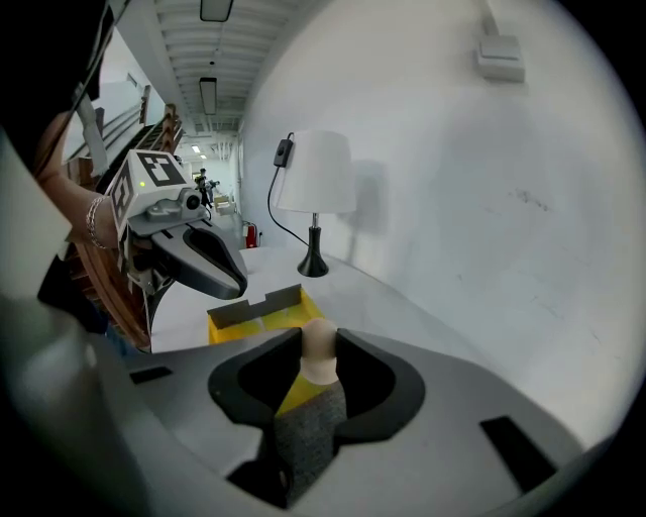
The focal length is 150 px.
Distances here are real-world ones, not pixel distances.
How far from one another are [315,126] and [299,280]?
2.122 feet

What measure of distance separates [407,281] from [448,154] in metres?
0.31

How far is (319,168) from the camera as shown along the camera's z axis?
0.28 m

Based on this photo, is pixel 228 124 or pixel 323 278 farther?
pixel 228 124

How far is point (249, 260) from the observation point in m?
0.50

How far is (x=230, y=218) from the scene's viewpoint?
11.744 ft

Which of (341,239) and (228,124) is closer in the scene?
(341,239)

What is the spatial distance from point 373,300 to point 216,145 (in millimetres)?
5394

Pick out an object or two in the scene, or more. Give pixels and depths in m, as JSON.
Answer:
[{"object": "makeup sponge", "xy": [318, 349], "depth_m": 0.104}]

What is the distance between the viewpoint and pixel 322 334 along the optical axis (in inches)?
4.22

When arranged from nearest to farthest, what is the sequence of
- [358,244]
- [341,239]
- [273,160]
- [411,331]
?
1. [411,331]
2. [358,244]
3. [341,239]
4. [273,160]

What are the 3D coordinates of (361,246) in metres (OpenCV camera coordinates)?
(0.133, -0.027, 0.485)

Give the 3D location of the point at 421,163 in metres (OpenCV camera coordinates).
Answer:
(0.225, -0.207, 0.274)

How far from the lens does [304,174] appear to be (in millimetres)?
282

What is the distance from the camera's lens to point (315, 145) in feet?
0.88

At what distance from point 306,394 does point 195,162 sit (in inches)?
219.60

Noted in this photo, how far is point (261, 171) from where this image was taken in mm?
1348

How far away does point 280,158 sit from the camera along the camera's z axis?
0.910 feet
